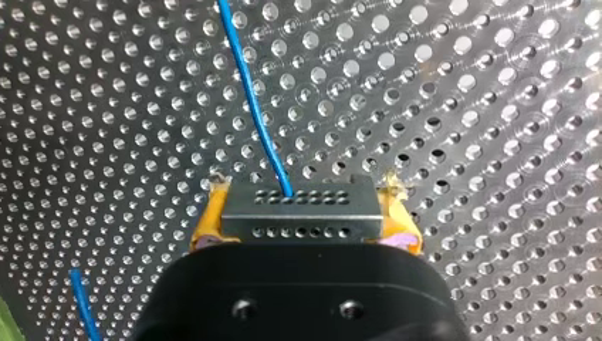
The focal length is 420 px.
[request] Camera-wise, point (x=278, y=117) or the grey connector seen at (x=298, y=219), which is closer?
A) the grey connector seen at (x=298, y=219)
B) point (x=278, y=117)
[reply] A
[request] Please identify which of point (x=327, y=118) and point (x=40, y=151) is nearest the camera.
A) point (x=327, y=118)
B) point (x=40, y=151)
[reply] A
[request] Do you think point (x=222, y=94) or point (x=142, y=220) is closer to the camera?
A) point (x=142, y=220)
B) point (x=222, y=94)
[reply] B
[request] does point (x=411, y=176) exceed 13 cm in distance from the camera
A) No
B) Yes
[reply] B
